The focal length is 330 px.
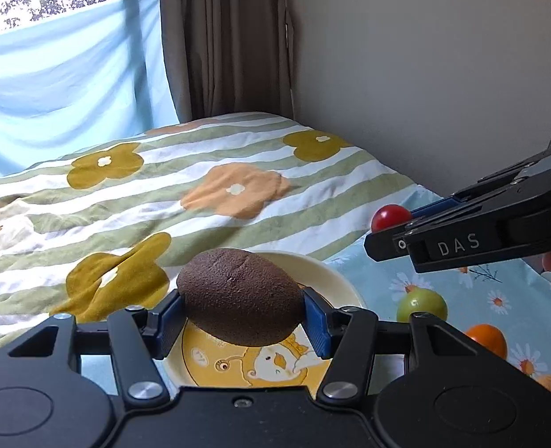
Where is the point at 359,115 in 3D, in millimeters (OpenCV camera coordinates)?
(330, -417, 1205)

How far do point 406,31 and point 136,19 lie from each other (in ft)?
3.644

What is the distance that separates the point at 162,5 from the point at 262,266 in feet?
4.491

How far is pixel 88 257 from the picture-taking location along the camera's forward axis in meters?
0.657

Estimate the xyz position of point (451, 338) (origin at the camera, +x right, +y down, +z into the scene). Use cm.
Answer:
(5.4, 3.4, 8.6)

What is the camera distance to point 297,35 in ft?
4.259

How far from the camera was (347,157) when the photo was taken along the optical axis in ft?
3.222

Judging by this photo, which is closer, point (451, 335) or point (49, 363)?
point (49, 363)

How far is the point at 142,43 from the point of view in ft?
4.060

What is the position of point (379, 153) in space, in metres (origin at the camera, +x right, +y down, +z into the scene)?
(0.398, -0.264, 1.191)

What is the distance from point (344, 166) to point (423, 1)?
0.598 meters

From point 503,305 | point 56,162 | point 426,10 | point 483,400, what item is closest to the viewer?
point 483,400

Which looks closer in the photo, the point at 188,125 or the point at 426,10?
the point at 426,10

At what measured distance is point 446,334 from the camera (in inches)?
3.45

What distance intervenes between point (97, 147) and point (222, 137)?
471 mm

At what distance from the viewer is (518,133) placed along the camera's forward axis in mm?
696

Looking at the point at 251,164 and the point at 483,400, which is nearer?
the point at 483,400

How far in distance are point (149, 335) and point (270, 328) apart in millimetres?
49

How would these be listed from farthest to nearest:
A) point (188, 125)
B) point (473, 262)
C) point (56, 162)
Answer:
1. point (188, 125)
2. point (56, 162)
3. point (473, 262)

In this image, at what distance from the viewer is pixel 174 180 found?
915mm

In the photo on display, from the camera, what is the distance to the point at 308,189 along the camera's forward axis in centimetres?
87.2

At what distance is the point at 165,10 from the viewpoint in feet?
3.550

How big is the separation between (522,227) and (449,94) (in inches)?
37.75
